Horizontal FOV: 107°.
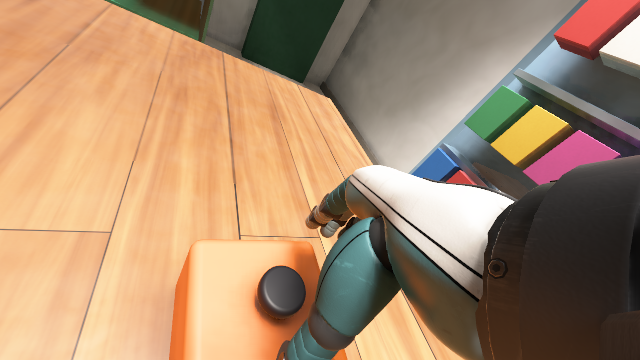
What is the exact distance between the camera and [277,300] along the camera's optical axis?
180 mm

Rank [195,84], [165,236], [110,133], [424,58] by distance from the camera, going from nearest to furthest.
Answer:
[165,236], [110,133], [195,84], [424,58]

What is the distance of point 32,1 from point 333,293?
793mm

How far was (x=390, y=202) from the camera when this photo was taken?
87 mm

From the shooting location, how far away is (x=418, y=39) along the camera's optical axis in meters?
2.57

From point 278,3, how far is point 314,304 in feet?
11.80

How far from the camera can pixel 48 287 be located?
20.7 cm

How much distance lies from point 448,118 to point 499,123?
1.15 meters

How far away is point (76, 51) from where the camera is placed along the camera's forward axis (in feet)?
1.42

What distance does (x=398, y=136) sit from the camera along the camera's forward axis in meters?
2.58

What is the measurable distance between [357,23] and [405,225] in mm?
4218

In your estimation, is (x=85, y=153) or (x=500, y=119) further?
(x=500, y=119)

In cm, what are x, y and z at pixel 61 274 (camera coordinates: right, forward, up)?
(-23.6, 21.7, -8.6)

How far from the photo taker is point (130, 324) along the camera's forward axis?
0.22 meters

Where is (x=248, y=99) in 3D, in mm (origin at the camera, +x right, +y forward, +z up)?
(-193, 643, 218)

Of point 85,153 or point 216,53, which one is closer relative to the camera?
point 85,153

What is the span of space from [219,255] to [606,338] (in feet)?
0.74

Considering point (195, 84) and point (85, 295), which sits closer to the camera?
point (85, 295)

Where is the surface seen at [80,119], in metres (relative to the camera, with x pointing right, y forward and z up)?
(-0.342, 0.340, 0.086)

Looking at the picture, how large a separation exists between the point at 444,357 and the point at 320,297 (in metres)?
0.41

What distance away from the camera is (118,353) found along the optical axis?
0.660 ft

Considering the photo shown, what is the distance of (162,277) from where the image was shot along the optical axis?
10.07 inches

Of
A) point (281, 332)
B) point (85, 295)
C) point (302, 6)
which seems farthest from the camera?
point (302, 6)
